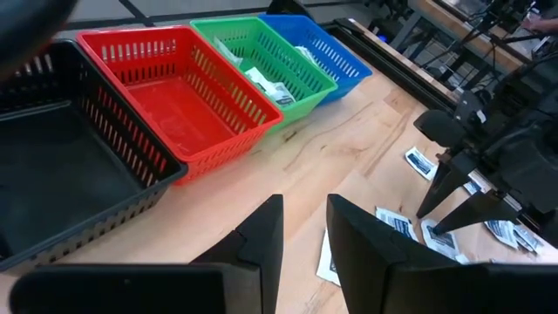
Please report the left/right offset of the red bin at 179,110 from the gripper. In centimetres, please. Close to 11.6 cm to the left.
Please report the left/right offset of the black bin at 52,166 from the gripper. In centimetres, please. Close to 17.9 cm to the left.
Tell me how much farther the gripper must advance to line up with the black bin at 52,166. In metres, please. Roughly 0.096 m ahead of the tips.
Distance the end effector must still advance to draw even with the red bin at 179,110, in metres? 0.196 m.
